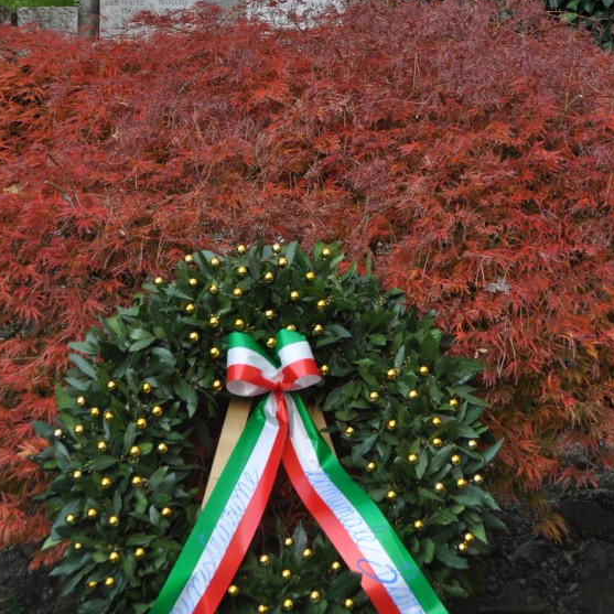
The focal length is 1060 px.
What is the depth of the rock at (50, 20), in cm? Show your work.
Endpoints: (16, 20), (77, 20)
Physical span ~ 34.5 cm
Span in pixels = 77 - 16 = 61 px
Depth = focal length * physical span / span in pixels = 1060 * 34.5 / 61 = 599.5 cm
